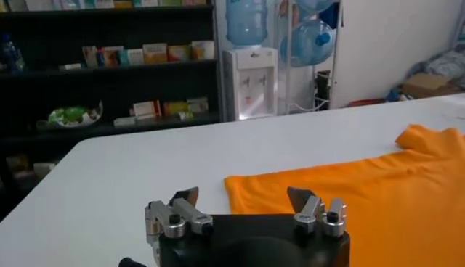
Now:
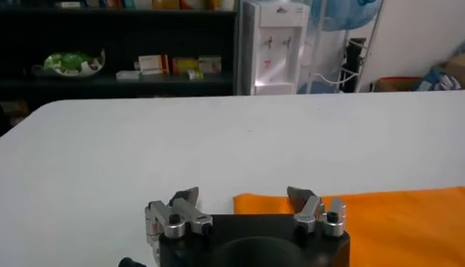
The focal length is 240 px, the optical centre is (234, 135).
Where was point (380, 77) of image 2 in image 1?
[349, 102]
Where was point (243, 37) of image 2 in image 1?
[224, 79]
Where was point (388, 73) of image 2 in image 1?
[356, 97]
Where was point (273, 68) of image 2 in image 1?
[253, 103]
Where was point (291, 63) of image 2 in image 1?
[269, 97]
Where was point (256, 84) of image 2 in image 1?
[240, 118]
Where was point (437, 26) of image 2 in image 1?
[387, 55]
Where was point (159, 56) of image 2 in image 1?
[152, 102]
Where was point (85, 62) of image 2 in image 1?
[86, 113]
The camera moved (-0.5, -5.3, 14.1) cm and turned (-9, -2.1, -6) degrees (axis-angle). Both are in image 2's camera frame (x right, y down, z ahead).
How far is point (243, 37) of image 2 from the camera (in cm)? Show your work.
Match in image 1: (224, 79)
Lens distortion: small
Corrected for the turn = (224, 79) rotated by (9, 2.1, 6) degrees = (241, 37)
Parallax in x = 241 − 243 = -2 px, too small to triangulate
Depth by eye ≈ 142.0 cm
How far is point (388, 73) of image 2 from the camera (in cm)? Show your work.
Match in image 1: (356, 97)
Lens distortion: small
Corrected for the turn = (356, 97) rotated by (9, 2.1, 6) degrees = (377, 70)
Parallax in x = 377 − 388 = -11 px
Pixels from centre = 377 − 234 = 143 px
Depth = (focal length × move right − pixels from centre × move ahead) ÷ parallax = (240 × (-0.5) − 143 × 14.1) ÷ (-11) = (-120 − 2016.3) ÷ (-11) = -2136.3 ÷ (-11) = 194.2 cm
